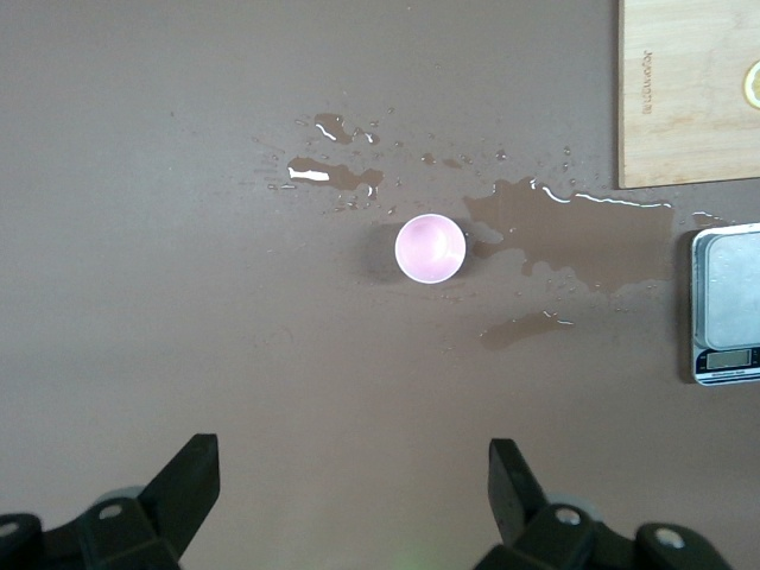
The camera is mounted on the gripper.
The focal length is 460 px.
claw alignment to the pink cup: right by 7 centimetres, then up by 8 centimetres
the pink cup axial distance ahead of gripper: 38 centimetres
